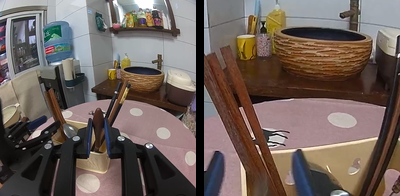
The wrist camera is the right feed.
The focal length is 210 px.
<question>Estimate the distance from the camera to the spot at pixel <399, 164>. Give it in centimetres.</question>
<answer>Around 17.3 cm.</answer>
<question>Estimate the distance from the camera to the spot at pixel <343, 181>. Give it in centimetres.</question>
<answer>Around 18.8 cm.</answer>
<question>Estimate the distance from the camera to the spot at pixel <303, 45>. Give it in centimetres.</question>
<answer>Around 64.6 cm.</answer>
